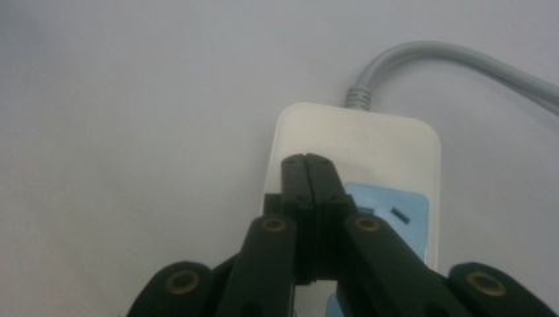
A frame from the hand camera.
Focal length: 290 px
[request] Which has the lower depth value, the spot at pixel column 351, row 180 or the spot at pixel column 141, row 41? Reply in plain English.
[reply] Between the spot at pixel column 351, row 180 and the spot at pixel column 141, row 41, the lens is nearest to the spot at pixel column 351, row 180.
[request] Depth estimate for the spot at pixel column 129, row 53, please. (in mm) Reply in plain English.
[reply] The range from the camera to the spot at pixel column 129, row 53 is 174 mm.
[request] Quick one: depth of the spot at pixel column 230, row 164 in mm? Reply in plain English.
[reply] The distance between the lens and the spot at pixel column 230, row 164 is 152 mm.
